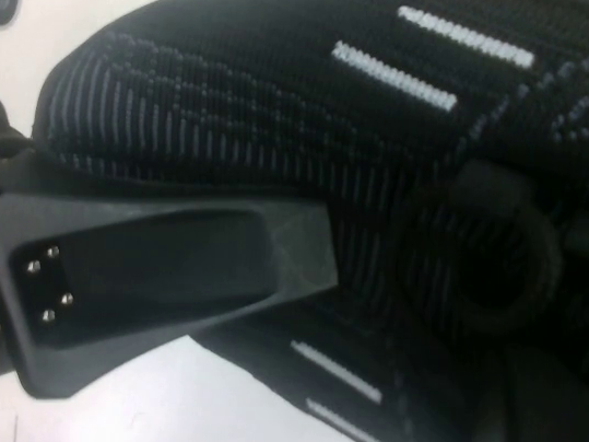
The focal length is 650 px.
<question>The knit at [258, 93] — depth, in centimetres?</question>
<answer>13.3 cm</answer>
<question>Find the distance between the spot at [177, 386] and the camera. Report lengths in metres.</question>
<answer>0.451 m</answer>
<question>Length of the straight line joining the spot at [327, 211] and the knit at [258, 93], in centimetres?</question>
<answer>2.8 cm</answer>
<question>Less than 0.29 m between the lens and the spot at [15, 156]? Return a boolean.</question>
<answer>true</answer>
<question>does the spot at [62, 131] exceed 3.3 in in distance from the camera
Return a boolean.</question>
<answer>true</answer>
